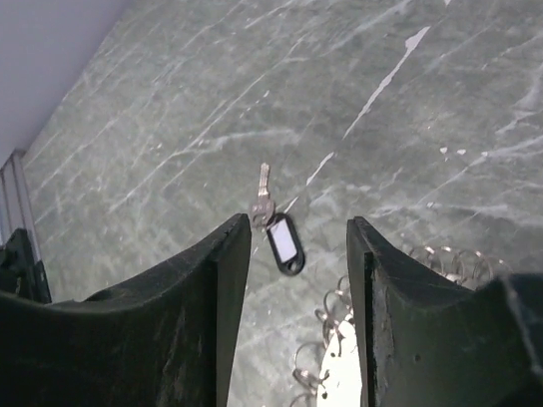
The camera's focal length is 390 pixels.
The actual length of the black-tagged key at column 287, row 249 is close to 0.049 m.
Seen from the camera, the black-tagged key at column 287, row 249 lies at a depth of 0.274 m.
